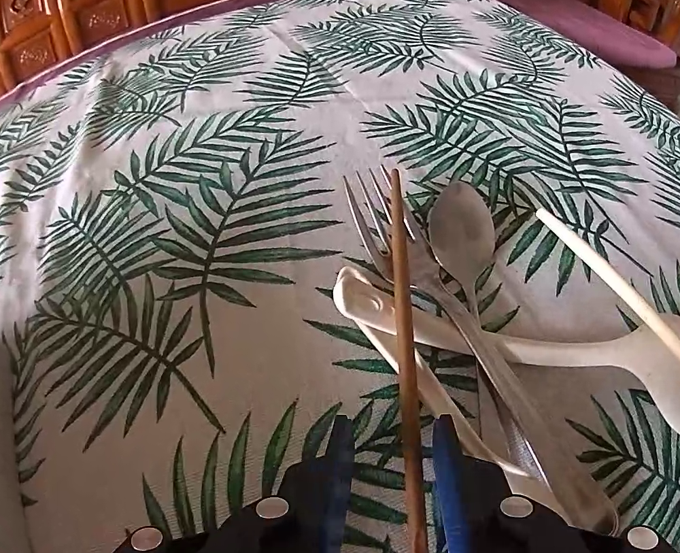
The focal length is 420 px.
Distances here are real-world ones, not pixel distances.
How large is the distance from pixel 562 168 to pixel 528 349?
13.1cm

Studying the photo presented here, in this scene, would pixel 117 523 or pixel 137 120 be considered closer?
pixel 117 523

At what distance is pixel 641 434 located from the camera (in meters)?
0.119

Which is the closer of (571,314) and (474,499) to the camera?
(474,499)

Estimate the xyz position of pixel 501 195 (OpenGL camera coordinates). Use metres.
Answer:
(0.081, 0.043, -0.199)

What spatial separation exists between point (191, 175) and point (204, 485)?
165 millimetres

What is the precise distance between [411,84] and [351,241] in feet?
0.522

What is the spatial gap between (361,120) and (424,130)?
0.039m

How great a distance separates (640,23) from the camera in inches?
31.24

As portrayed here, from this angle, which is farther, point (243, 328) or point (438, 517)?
point (243, 328)

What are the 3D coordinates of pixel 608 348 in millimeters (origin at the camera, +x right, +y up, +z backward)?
(96, -24, -126)

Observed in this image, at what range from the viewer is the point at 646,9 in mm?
756

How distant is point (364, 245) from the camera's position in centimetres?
18.1

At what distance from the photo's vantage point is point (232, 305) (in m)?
0.166

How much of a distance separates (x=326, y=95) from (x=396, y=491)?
0.799ft

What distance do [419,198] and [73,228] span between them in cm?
19.1

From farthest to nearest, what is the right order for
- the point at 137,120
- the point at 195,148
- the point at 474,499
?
1. the point at 137,120
2. the point at 195,148
3. the point at 474,499

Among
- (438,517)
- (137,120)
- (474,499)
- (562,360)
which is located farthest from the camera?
(137,120)

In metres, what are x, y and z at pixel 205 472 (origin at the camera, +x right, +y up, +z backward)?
(-0.047, -0.064, -0.125)

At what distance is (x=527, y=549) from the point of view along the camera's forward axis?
0.057 meters

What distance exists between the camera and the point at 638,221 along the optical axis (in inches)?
7.39

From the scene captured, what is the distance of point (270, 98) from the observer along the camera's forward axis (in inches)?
10.62

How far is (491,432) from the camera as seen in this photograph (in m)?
0.127
